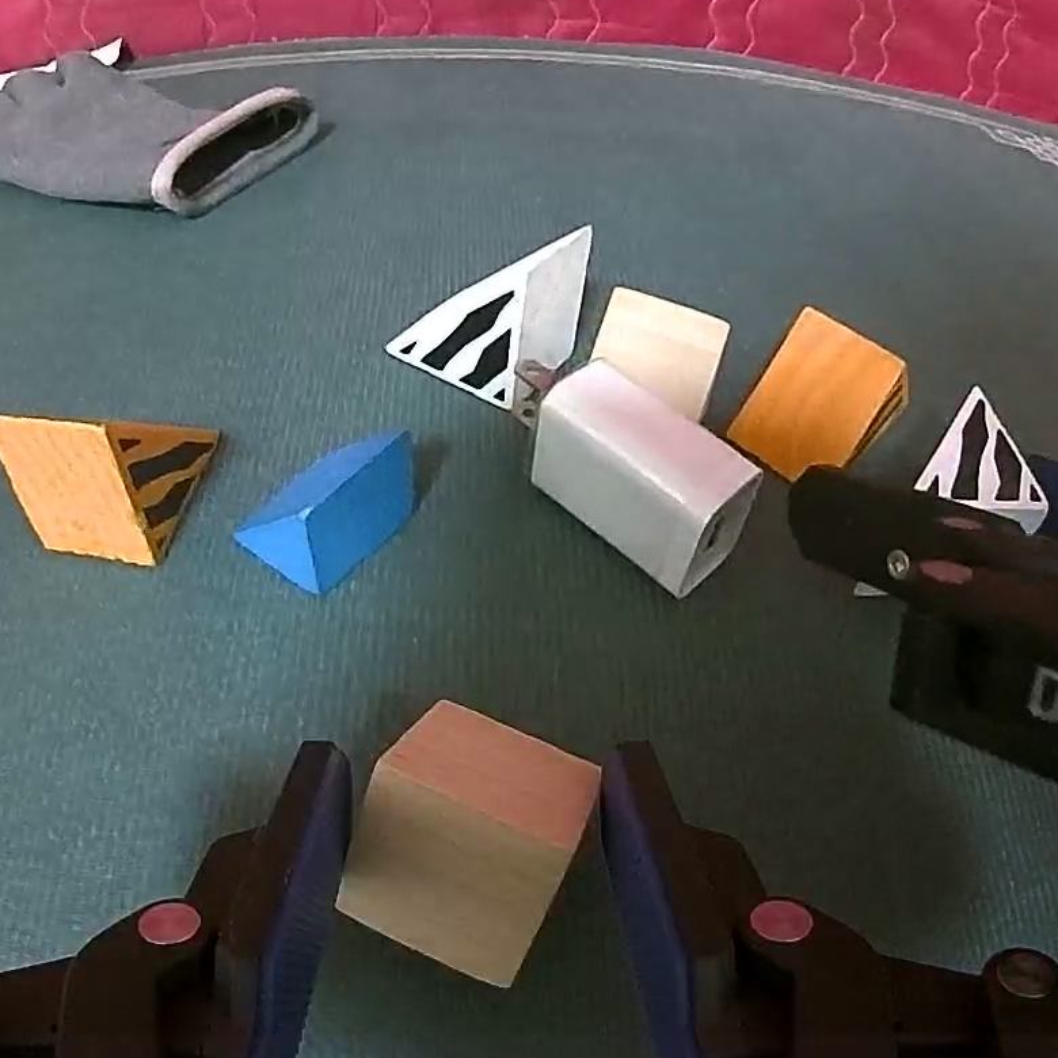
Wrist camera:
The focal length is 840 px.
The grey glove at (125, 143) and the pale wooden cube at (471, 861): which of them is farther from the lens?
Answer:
the grey glove
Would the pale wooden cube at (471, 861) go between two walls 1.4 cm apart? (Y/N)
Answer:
N
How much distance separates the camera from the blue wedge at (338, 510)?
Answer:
15.5 cm
